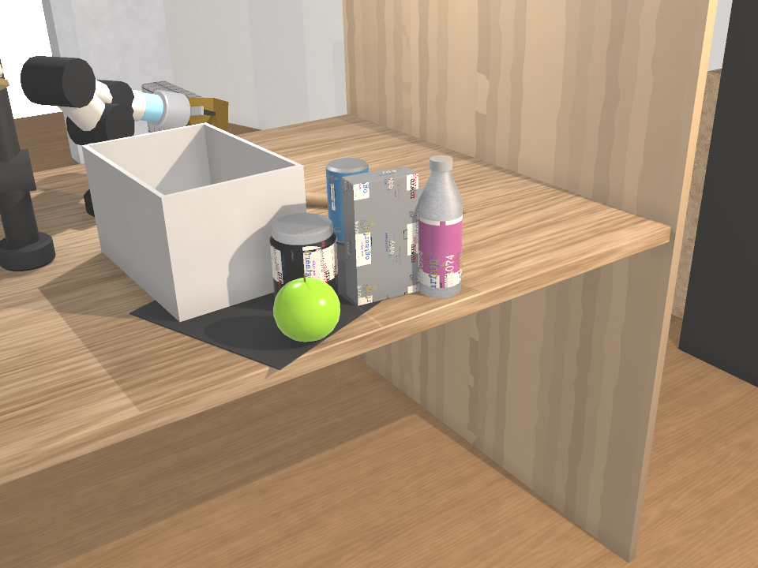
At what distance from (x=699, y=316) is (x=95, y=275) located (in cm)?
168.9

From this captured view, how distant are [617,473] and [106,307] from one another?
101.1cm

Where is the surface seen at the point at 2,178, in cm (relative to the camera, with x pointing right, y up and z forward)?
(-53.6, 15.0, 115.8)

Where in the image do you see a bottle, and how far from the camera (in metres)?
(440, 232), 1.060 metres

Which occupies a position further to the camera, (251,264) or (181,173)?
(181,173)

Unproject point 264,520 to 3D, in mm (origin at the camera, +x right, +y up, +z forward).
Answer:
(-246, -509, 1750)

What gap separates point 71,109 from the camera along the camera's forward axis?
4.261 ft

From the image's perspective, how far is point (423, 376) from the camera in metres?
2.077

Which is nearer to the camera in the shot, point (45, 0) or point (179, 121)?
point (179, 121)

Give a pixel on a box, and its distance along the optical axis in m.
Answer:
[380,234], 1.054 m

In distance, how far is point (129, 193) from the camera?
3.535 ft

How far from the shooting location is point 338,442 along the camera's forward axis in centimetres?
199.0

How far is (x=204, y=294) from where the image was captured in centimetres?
106.0

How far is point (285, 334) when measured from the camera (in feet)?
3.229

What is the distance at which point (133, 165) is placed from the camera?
125.0cm

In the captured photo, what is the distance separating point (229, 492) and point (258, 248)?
927mm

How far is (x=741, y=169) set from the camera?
2.031m

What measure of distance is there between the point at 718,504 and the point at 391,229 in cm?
114.4

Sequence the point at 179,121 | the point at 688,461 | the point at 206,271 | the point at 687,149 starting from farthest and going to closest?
the point at 688,461 → the point at 179,121 → the point at 687,149 → the point at 206,271
